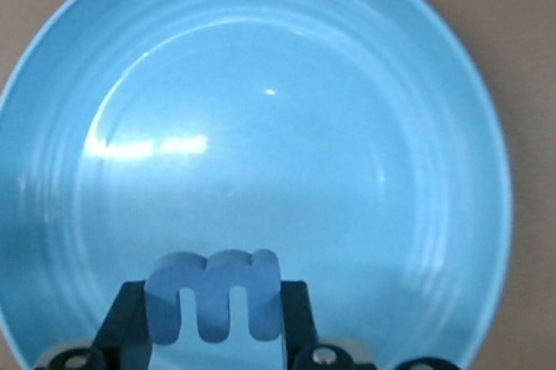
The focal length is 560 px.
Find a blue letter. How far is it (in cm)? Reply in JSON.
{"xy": [215, 295], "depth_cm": 14.5}
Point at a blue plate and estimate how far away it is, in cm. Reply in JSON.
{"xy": [392, 132], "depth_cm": 20.9}
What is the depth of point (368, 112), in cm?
21.3
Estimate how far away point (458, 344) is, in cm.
17.7
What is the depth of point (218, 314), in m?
0.15
